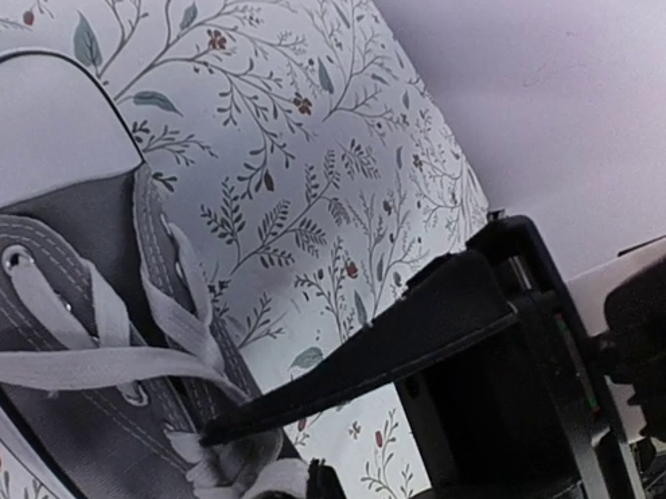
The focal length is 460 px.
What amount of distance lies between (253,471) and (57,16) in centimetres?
20.5

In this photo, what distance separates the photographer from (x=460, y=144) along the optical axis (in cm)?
59.7

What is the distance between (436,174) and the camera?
1.507ft

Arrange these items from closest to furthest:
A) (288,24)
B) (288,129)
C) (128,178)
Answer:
(128,178)
(288,129)
(288,24)

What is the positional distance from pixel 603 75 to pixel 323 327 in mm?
477

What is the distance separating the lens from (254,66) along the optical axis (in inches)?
10.67

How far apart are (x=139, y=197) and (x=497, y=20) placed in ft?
1.64

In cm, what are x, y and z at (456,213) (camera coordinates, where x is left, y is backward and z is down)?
(-13.1, -47.5, -3.8)

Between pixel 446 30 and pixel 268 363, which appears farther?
pixel 446 30

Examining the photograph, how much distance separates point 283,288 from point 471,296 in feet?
0.47

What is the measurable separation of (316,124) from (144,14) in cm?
13.8

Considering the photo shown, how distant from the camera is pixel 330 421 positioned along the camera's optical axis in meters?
0.24

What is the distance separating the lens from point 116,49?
189 mm

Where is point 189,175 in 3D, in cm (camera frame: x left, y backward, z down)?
(6.8, -20.8, -3.5)

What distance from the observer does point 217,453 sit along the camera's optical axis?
11.3 centimetres

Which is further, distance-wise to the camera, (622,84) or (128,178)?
(622,84)

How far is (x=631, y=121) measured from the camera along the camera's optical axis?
49.3 cm

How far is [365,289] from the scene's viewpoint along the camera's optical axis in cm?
29.8

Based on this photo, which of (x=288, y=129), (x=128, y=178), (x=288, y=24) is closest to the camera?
(x=128, y=178)

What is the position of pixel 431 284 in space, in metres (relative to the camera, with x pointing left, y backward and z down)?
(-0.023, -0.108, 0.008)

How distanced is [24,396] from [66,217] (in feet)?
0.17

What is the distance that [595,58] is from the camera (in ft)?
1.52

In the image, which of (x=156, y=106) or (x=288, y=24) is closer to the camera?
(x=156, y=106)
